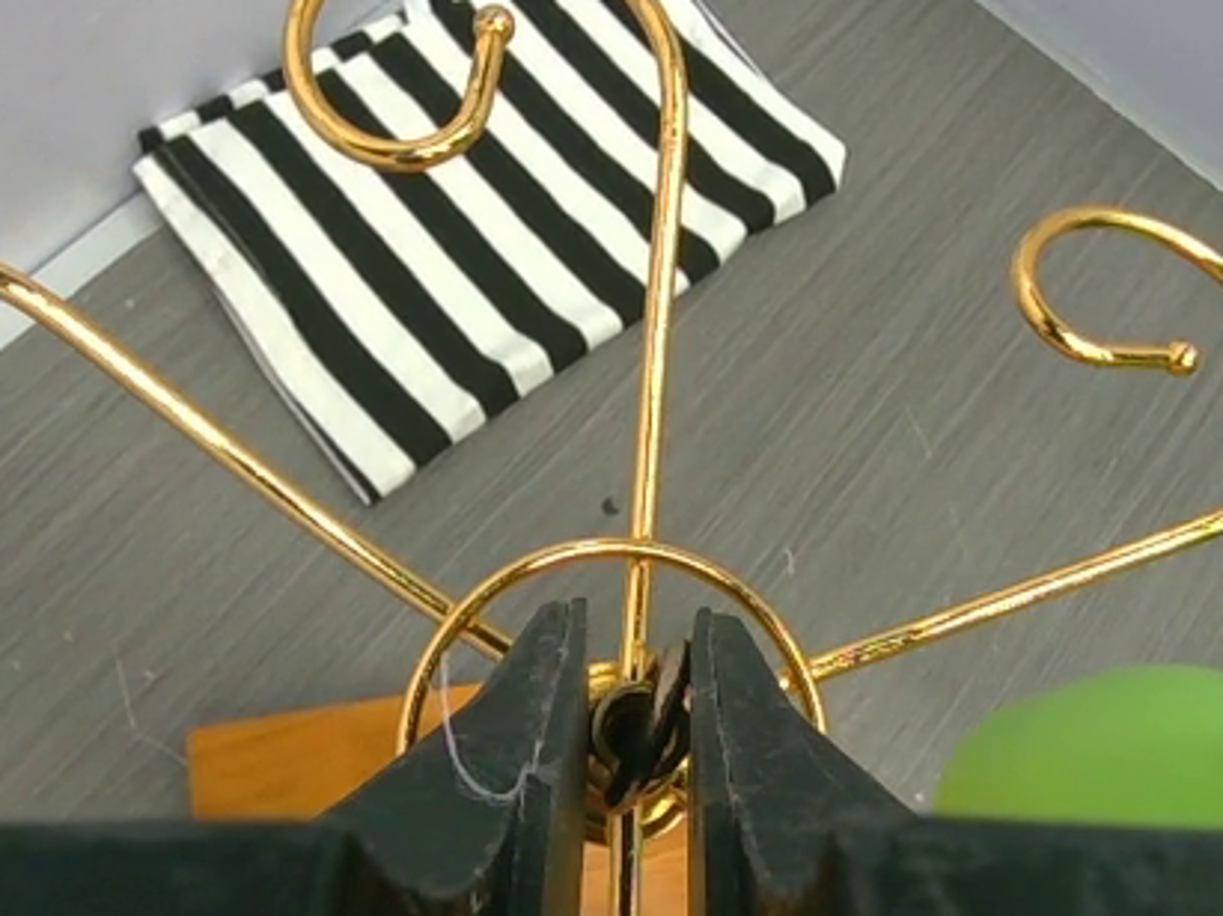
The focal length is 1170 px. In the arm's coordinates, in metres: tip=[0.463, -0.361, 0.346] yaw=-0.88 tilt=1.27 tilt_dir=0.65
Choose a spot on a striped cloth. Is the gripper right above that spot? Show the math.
Striped cloth: at (403, 304)
Where the gripper would land: (517, 859)
Gap right in the image ≈ -0.063 m
Gap up in the image ≈ 0.230 m
Image right, in the arm's axes = (cos(yaw), sin(yaw)) = (cos(-0.88), sin(-0.88)) = (0.637, -0.771)
Image up, in the arm's axes = (-sin(yaw), cos(yaw)) = (0.771, 0.637)
Move = gap right · image right + gap up · image up = -0.063 · (0.637, -0.771) + 0.230 · (0.771, 0.637) = (0.137, 0.195) m
New position = tip + move = (0.463, -0.361) + (0.137, 0.195) = (0.600, -0.166) m
Distance to move = √(0.137² + 0.195²) = 0.238 m
Lined up (within 0.02 m)? 0.238 ≥ 0.02, so no
